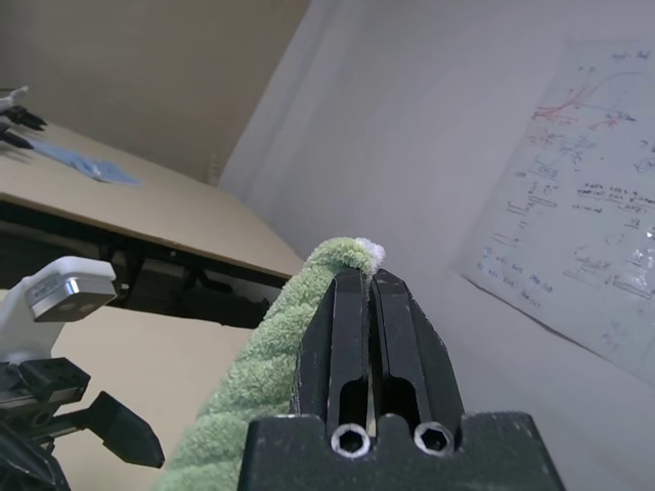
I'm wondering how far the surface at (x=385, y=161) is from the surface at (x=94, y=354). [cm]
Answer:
approx. 148.8 cm
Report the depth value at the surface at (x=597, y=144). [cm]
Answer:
approx. 118.3 cm
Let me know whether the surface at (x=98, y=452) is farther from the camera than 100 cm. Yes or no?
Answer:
no
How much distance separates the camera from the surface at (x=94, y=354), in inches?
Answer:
approx. 22.5 in
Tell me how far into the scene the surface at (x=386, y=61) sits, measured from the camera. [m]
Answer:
approx. 1.979 m
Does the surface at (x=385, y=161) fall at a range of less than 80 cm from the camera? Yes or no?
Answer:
no
